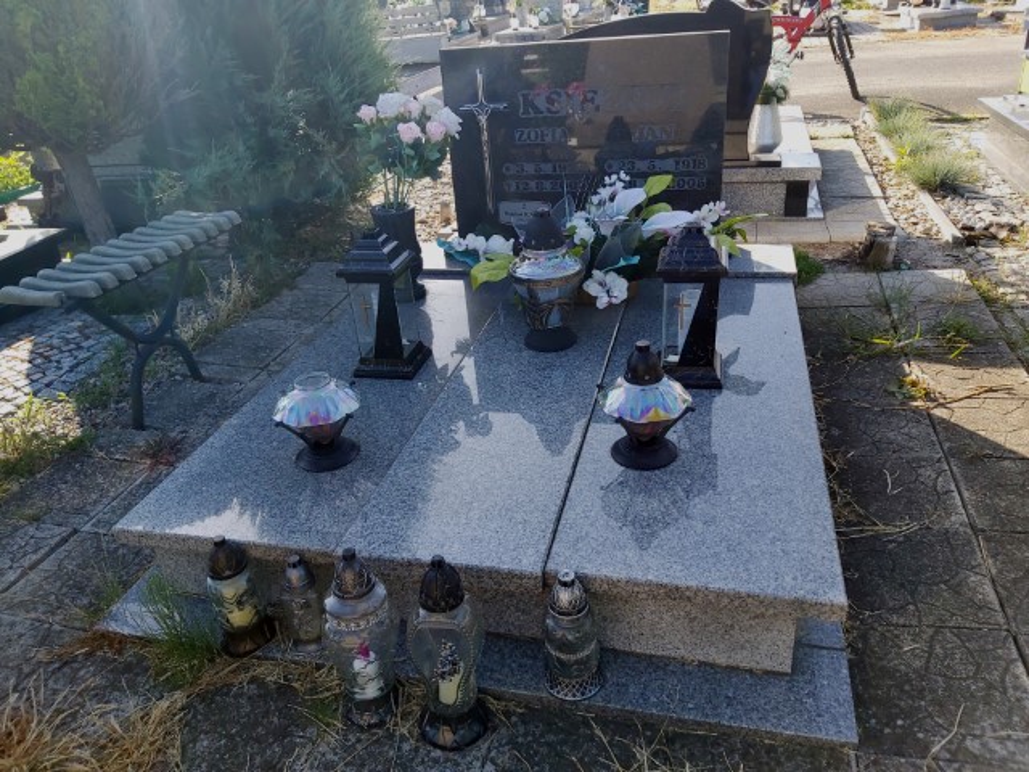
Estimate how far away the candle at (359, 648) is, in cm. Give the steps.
Opposite edges: (355, 550), (355, 724)
Actual size ≈ 30.5 cm
Size in pixels = 724 - 550 = 174 px
Focal length ≈ 770 px
Distance from the camera = focal length * actual size / size in pixels = 770 * 30.5 / 174 = 135.0 cm
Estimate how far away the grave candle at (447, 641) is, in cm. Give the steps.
Opposite edges: (437, 555), (452, 750)
Actual size ≈ 33.2 cm
Size in pixels = sqrt((452 - 437)^2 + (750 - 555)^2) = 196 px
Distance from the camera = focal length * actual size / size in pixels = 770 * 33.2 / 196 = 130.4 cm
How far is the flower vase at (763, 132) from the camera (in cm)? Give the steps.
Opposite edges: (762, 103), (761, 159)
Actual size ≈ 27.8 cm
Size in pixels = sqrt((762 - 761)^2 + (159 - 103)^2) = 56 px
Distance from the camera = focal length * actual size / size in pixels = 770 * 27.8 / 56 = 382.2 cm
